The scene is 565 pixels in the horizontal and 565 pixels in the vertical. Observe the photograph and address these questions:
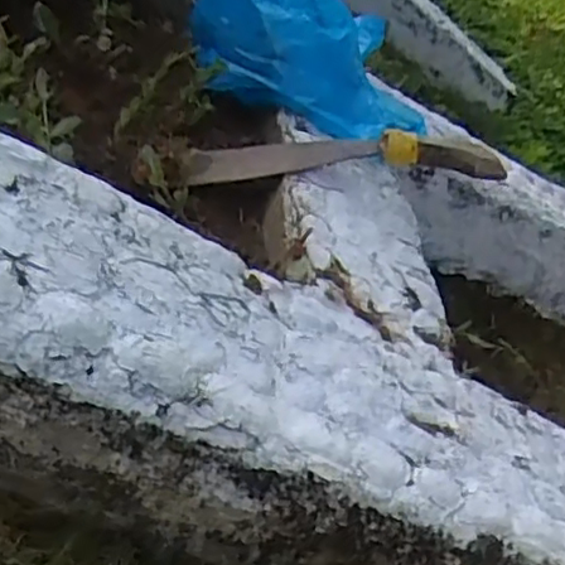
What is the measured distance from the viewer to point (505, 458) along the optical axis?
560 mm

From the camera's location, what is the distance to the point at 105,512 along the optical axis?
44.7 cm

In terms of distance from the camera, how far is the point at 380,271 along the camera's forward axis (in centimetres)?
63.5

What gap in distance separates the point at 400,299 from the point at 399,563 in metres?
0.215

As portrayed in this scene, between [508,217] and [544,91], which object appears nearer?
[508,217]

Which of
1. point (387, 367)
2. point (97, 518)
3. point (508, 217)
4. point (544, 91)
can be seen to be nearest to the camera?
point (97, 518)

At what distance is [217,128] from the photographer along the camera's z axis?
0.759 meters

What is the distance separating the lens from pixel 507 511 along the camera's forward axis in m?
0.511

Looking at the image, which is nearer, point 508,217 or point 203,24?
point 203,24

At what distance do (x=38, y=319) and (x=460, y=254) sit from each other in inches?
30.09

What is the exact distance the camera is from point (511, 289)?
1.120m

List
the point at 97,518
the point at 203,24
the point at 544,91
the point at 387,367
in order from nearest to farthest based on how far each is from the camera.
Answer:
the point at 97,518, the point at 387,367, the point at 203,24, the point at 544,91

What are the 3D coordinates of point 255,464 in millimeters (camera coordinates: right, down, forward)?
(-15, 101, 427)

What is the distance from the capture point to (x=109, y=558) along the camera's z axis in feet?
1.474

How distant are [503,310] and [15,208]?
858 mm

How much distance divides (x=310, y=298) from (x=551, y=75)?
207.1 centimetres

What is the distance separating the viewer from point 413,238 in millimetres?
718

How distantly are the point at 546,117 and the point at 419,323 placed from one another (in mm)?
1647

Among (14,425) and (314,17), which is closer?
(14,425)

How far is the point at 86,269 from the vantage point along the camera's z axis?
0.432 meters

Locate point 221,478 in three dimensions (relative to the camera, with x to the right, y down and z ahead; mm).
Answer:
(-34, 110, 431)

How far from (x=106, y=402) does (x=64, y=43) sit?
1.586 ft

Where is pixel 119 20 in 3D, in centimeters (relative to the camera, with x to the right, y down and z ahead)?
(-16.8, -26.8, 81.9)
